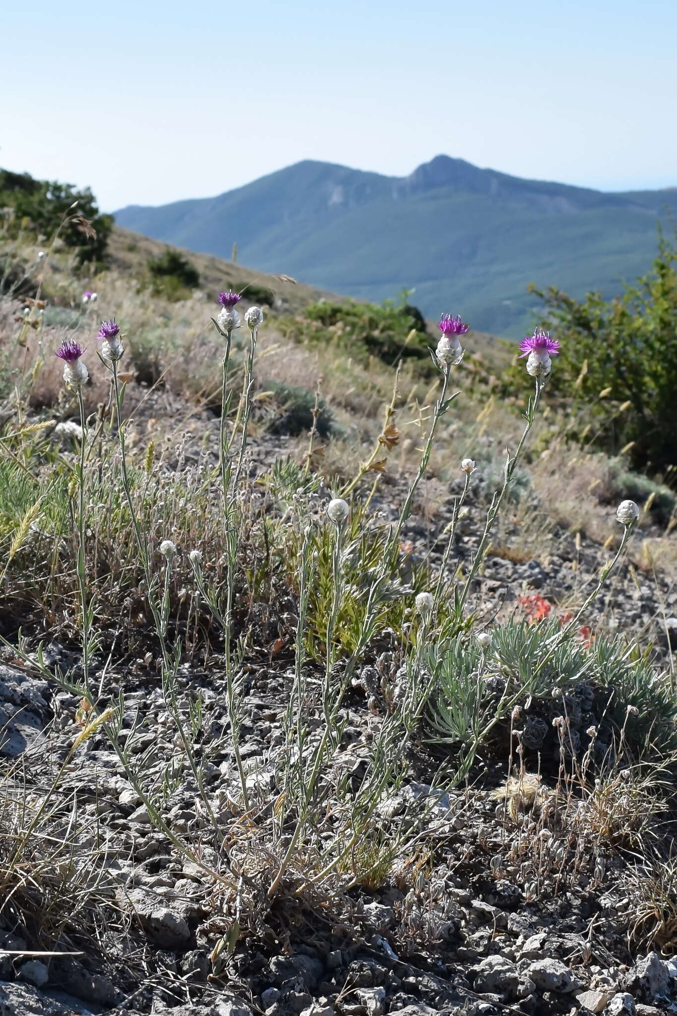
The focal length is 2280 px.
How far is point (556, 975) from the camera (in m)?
1.59
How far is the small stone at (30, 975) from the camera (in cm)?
150.1
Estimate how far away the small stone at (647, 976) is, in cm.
159.7
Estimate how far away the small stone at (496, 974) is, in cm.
158.3
